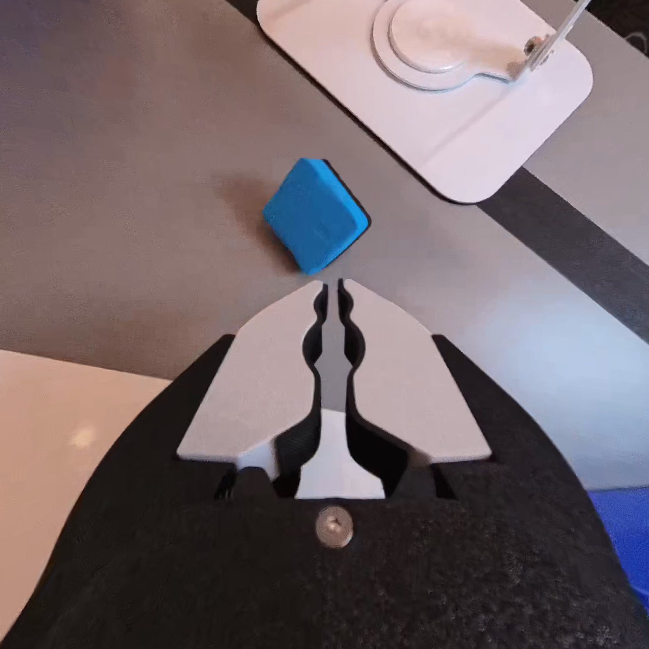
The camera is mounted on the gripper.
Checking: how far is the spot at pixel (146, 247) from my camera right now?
Roughly 20.8 cm.

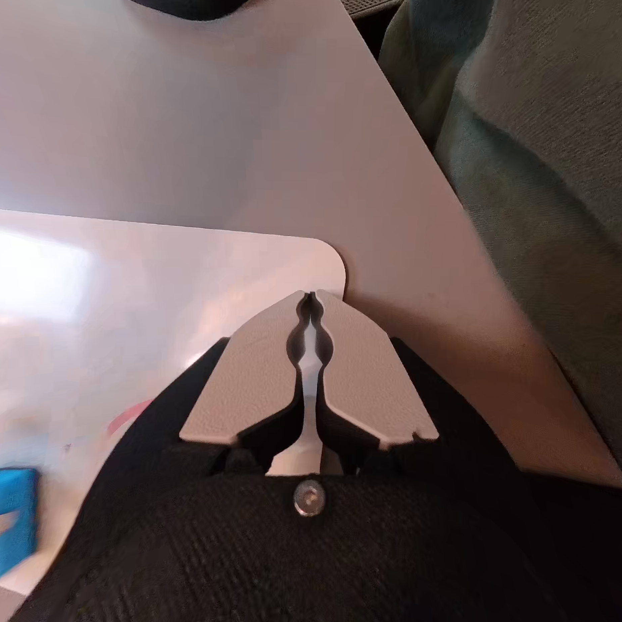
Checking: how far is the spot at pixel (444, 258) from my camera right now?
Roughly 14.2 cm.

